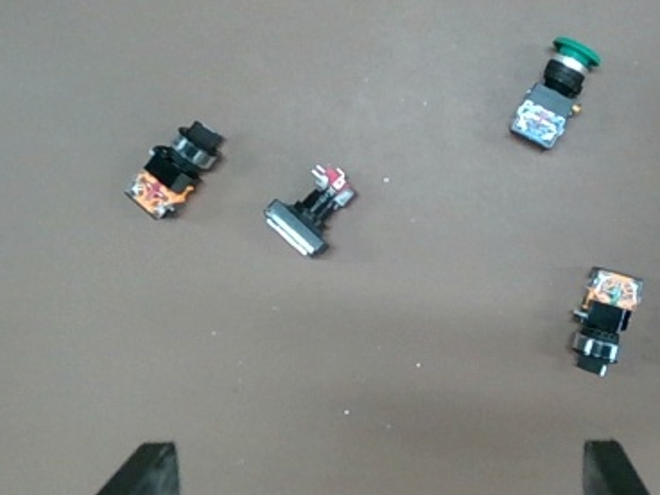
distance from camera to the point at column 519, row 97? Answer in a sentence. The distance from the camera to the point at column 519, row 97 comes out to 0.51 metres.
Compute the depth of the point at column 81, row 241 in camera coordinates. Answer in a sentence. The point at column 81, row 241 lies at roughly 0.58 metres from the camera.
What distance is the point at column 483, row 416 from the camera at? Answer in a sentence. The distance from the camera to the point at column 483, row 416 is 0.53 metres.
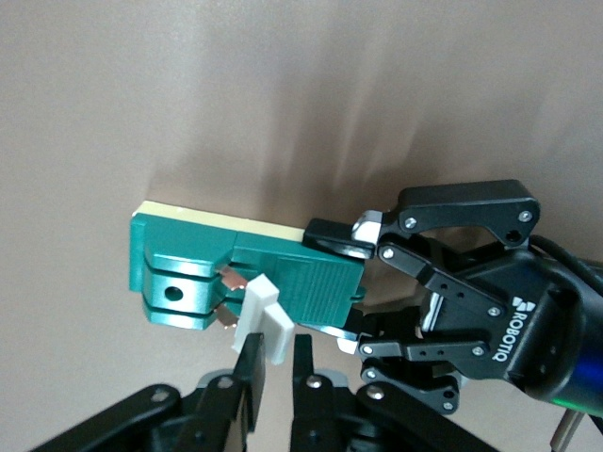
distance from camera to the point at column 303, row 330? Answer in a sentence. The distance from the camera to the point at column 303, row 330 comes out to 0.24 metres.
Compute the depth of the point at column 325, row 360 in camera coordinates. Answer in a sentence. The point at column 325, row 360 lies at roughly 0.25 metres from the camera.
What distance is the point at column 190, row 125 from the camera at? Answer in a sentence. The distance from the camera to the point at column 190, row 125 is 0.18 metres.
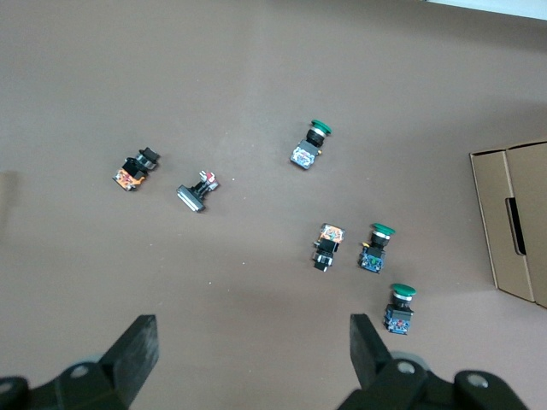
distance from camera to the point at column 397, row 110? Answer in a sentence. The distance from the camera to the point at column 397, row 110 comes out to 0.56 metres.
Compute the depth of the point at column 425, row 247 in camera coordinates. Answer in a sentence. The point at column 425, row 247 lies at roughly 0.57 metres from the camera.
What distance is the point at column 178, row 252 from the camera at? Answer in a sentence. The distance from the camera to the point at column 178, row 252 is 0.57 metres.
